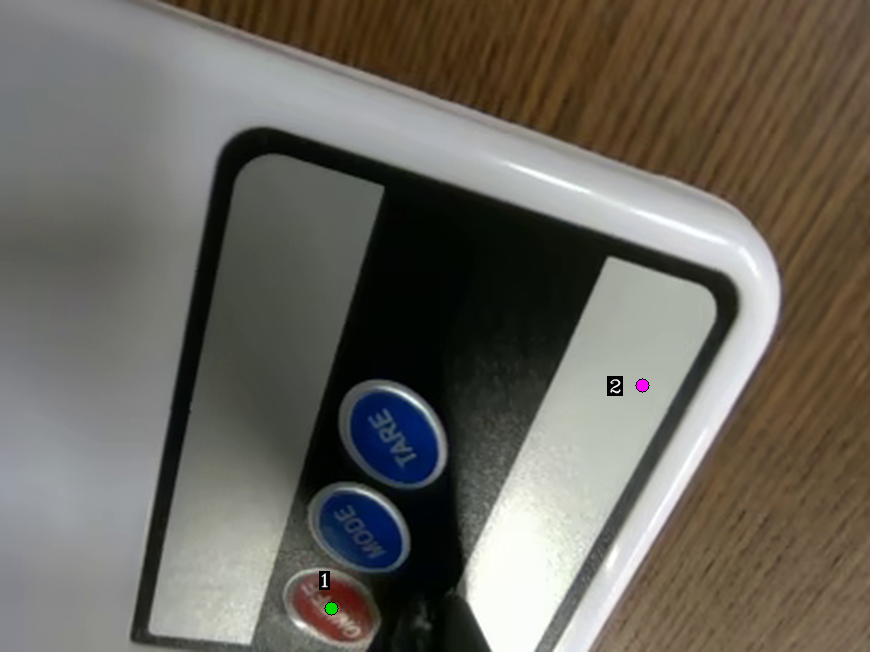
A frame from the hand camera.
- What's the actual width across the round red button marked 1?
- 1.3cm
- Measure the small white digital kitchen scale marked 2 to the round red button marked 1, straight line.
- 4.9cm
